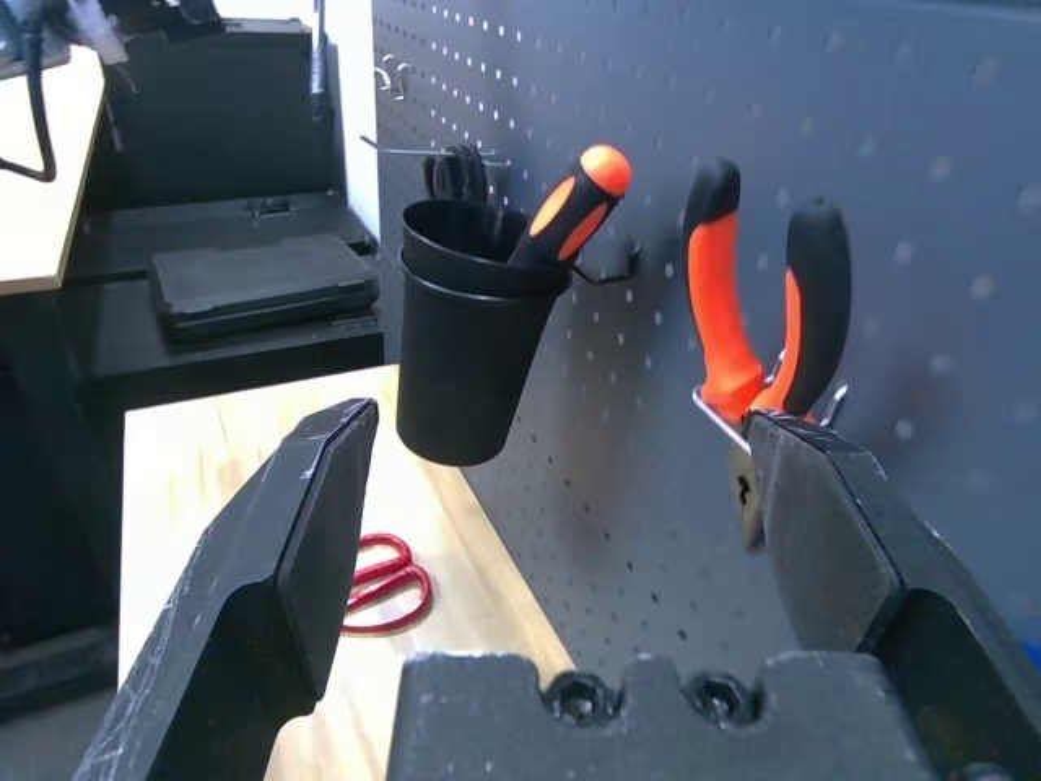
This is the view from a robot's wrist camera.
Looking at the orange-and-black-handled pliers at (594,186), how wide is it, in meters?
0.023
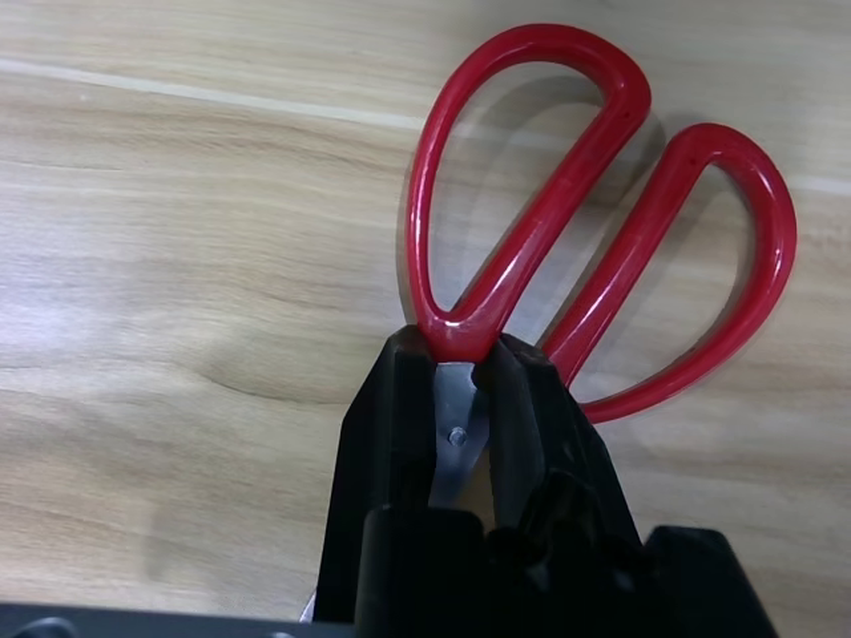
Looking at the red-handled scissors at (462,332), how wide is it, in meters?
0.039
